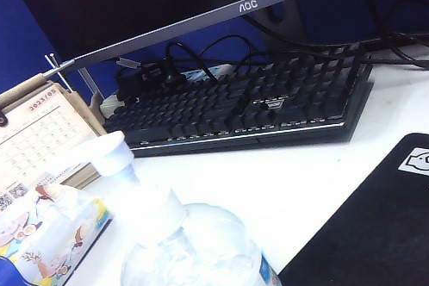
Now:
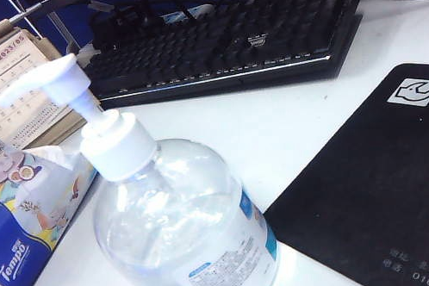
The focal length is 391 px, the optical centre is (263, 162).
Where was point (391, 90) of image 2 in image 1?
[402, 158]
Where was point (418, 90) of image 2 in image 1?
[427, 160]
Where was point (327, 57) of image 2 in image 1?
[341, 123]
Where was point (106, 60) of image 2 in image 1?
[129, 112]
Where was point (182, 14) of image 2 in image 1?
[203, 72]
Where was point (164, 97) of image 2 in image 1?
[184, 151]
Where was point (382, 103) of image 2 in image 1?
[393, 171]
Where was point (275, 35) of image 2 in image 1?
[291, 100]
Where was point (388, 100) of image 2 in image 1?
[399, 168]
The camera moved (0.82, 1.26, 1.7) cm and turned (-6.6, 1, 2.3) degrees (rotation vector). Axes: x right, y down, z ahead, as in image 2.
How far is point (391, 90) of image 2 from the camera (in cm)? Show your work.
Same point in image 1: (402, 158)
Lens distortion: small
Without the rotation = (402, 158) rotated by (6.6, -1, -2.3) degrees = (394, 107)
Parallax in y = 107 - 90 = 17 px
Pixels from centre = 107 - 162 = -55 px
Depth = (focal length * move down - pixels from centre * move ahead) / parallax = (391 * 1.26 - (-55) * 1.7) / 17 = (492.66 - (-93.5)) / 17 = 586.16 / 17 = 34.5 cm
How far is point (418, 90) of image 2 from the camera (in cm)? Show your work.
Same point in image 1: (427, 160)
Lens distortion: small
Without the rotation = (427, 160) rotated by (6.6, -1, -2.3) degrees = (419, 108)
Parallax in y = 108 - 90 = 18 px
Pixels from centre = 108 - 162 = -54 px
Depth = (focal length * move down - pixels from centre * move ahead) / parallax = (391 * 1.26 - (-54) * 1.7) / 18 = (492.66 - (-91.8)) / 18 = 584.46 / 18 = 32.5 cm
